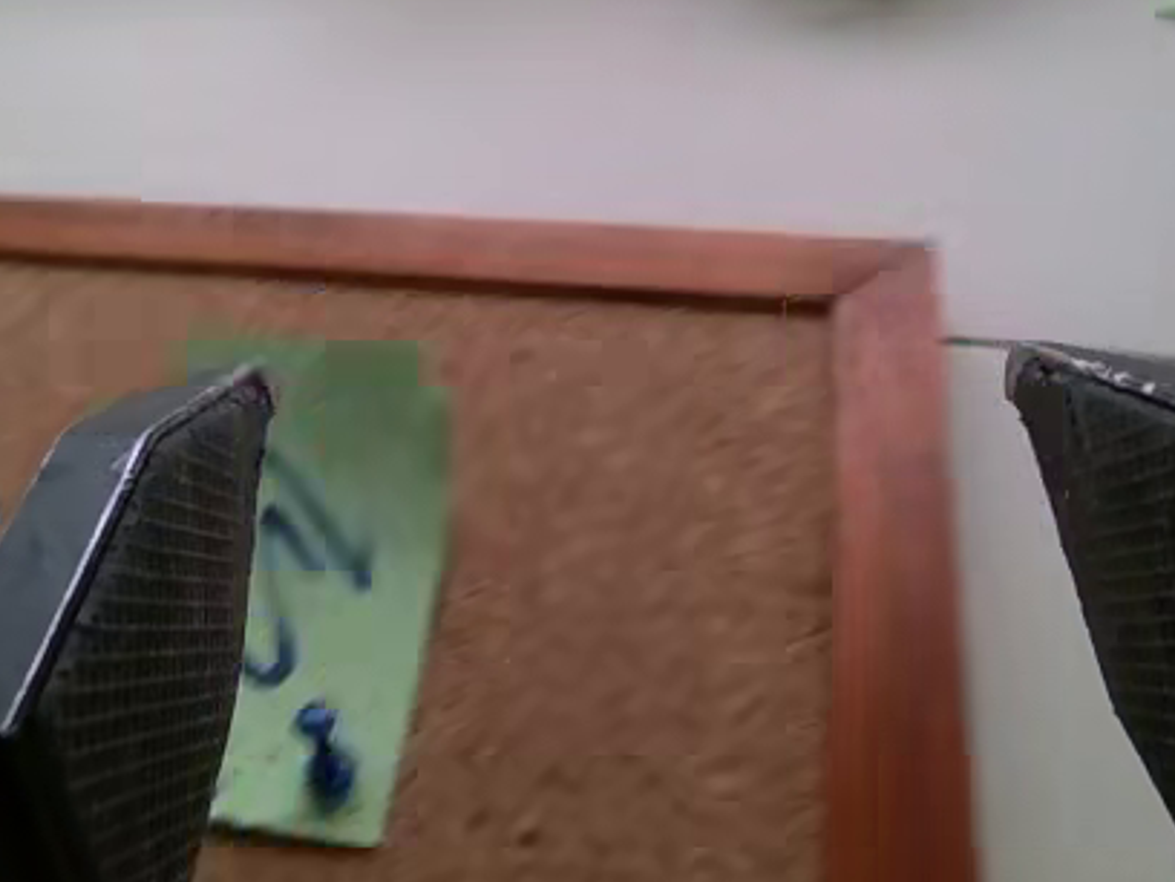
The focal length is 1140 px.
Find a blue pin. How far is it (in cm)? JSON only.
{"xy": [326, 771], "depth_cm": 15.3}
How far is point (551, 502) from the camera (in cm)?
17.8
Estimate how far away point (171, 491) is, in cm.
7.6
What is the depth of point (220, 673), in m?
0.082
